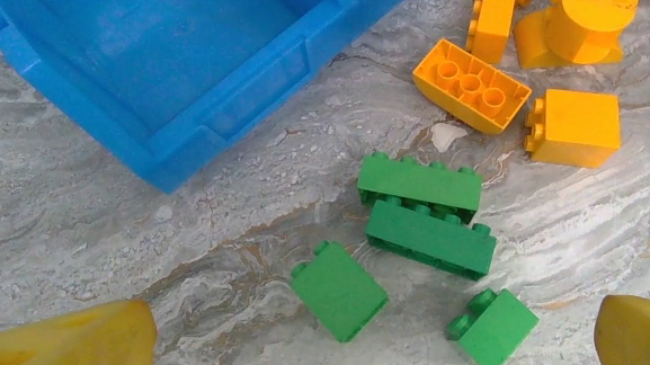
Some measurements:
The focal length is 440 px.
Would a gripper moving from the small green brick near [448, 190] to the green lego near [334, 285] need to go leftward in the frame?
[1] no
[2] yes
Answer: [2]
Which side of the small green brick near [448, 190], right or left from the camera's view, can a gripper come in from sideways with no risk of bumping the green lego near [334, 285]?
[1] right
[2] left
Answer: [1]
